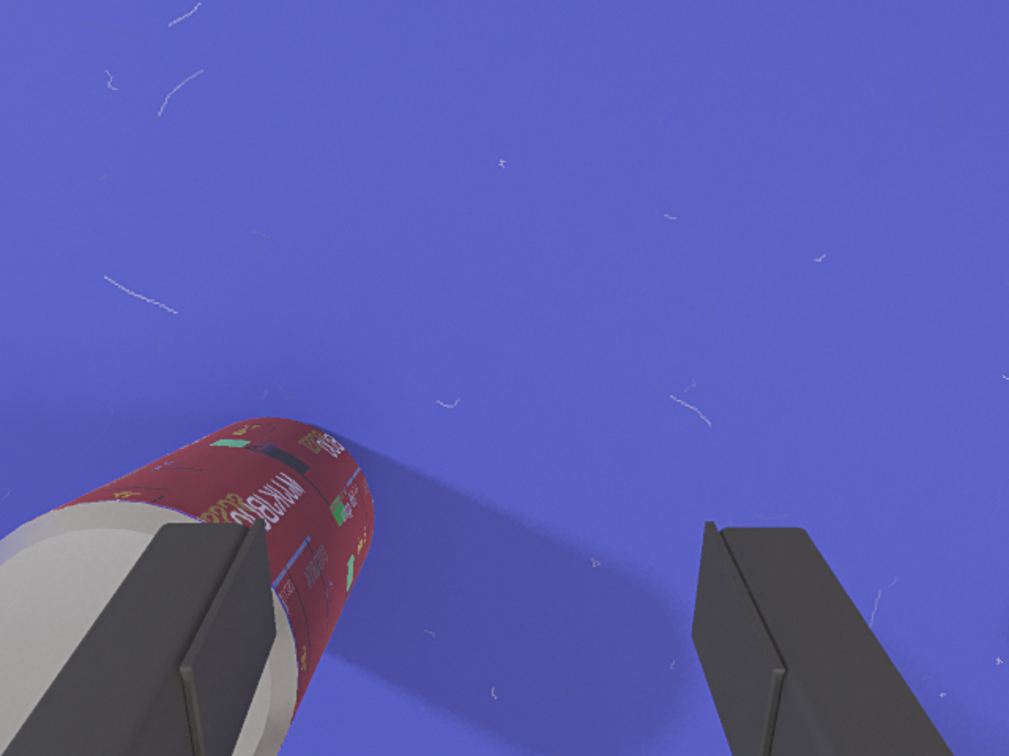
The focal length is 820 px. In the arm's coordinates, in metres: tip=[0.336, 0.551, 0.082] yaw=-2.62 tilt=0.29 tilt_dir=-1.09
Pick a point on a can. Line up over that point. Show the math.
Can: at (194, 485)
Spot straight below the gripper: (481, 432)
Error right in the picture ≈ -0.060 m
Error up in the picture ≈ 0.004 m
Picture right, in the arm's axes = (cos(yaw), sin(yaw)) = (cos(-2.62), sin(-2.62)) = (-0.867, -0.498)
Picture up, in the arm's axes = (-sin(yaw), cos(yaw)) = (0.498, -0.867)
Move = error right · picture right + error up · picture up = -0.060 · (-0.867, -0.498) + 0.004 · (0.498, -0.867) = (0.054, 0.026) m
New position = tip + move = (0.336, 0.551) + (0.054, 0.026) = (0.390, 0.577) m
Length of the move = √(0.054² + 0.026²) = 0.060 m
Lined up already (within 0.02 m)? 0.060 ≥ 0.02, so no
